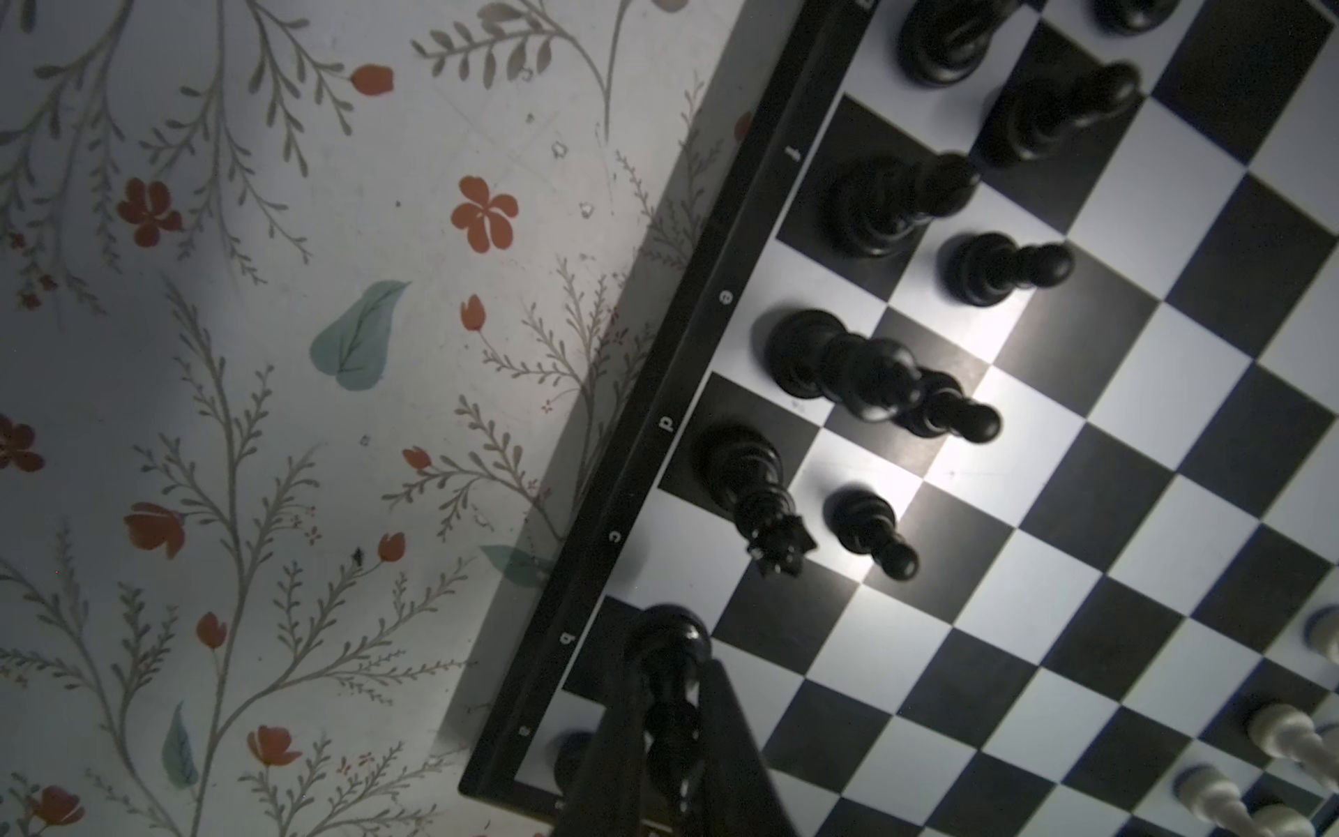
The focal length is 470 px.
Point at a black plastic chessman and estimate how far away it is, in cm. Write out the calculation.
Position in the image: (992, 266)
Endpoints: (997, 232), (1014, 289)
Apparent size = √((1014 − 997)² + (289 − 232)²) = 59 px
Actual size ≈ 1.4 cm
Depth = focal length × actual size ÷ apparent size = 470 × 1.4 ÷ 59 = 11.2 cm
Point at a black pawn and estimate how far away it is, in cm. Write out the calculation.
Position in the image: (862, 521)
Endpoints: (833, 504), (918, 557)
Apparent size = √((918 − 833)² + (557 − 504)²) = 100 px
Actual size ≈ 2.4 cm
Depth = focal length × actual size ÷ apparent size = 470 × 2.4 ÷ 100 = 11.3 cm
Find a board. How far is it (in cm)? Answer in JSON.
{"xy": [1006, 695], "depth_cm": 14.3}
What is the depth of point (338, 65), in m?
0.11
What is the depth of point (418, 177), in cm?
11.7
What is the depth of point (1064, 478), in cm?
12.7
